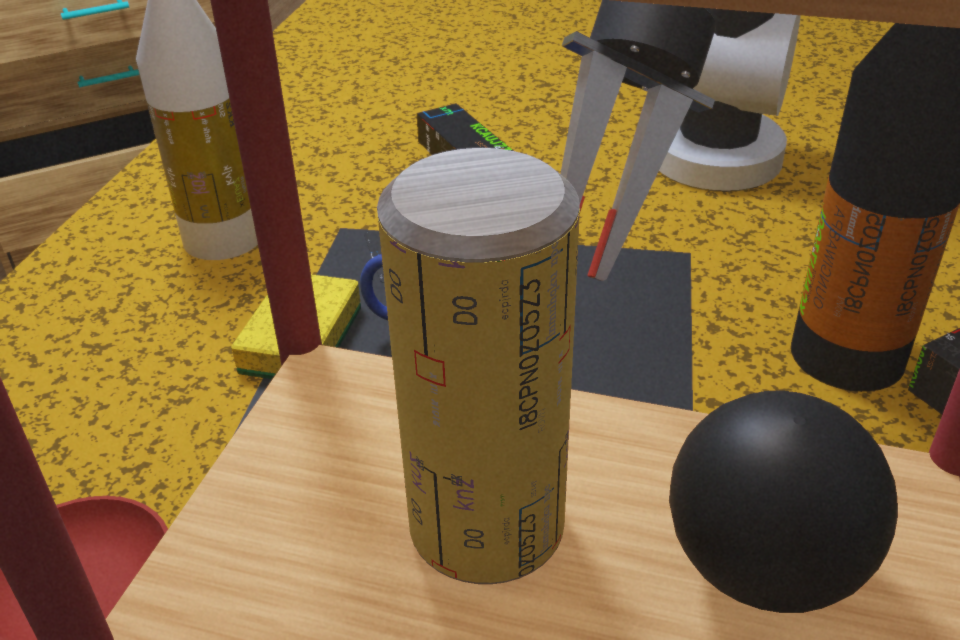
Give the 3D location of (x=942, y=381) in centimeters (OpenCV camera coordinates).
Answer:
(33.8, 4.5, 70.4)

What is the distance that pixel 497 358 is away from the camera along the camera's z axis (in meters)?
0.25

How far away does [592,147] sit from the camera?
53.3 centimetres

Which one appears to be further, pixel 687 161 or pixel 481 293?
pixel 687 161

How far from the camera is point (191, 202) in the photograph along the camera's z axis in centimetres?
86.2

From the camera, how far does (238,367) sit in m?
0.76

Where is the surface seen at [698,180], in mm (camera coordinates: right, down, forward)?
(220, -141, 972)

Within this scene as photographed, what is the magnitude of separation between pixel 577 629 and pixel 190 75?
633 mm

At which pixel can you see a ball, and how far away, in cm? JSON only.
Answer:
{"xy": [783, 501], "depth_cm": 26.4}

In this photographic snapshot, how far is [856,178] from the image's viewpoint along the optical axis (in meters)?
0.65

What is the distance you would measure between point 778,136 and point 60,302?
0.71 meters

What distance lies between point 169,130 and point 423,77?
1.516 ft

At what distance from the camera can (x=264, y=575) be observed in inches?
12.55

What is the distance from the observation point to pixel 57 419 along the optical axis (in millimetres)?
733

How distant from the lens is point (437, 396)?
0.26 meters

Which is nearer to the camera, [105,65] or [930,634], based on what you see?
[930,634]

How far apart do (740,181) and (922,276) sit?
31.4 centimetres

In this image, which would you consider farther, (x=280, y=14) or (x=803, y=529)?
(x=280, y=14)
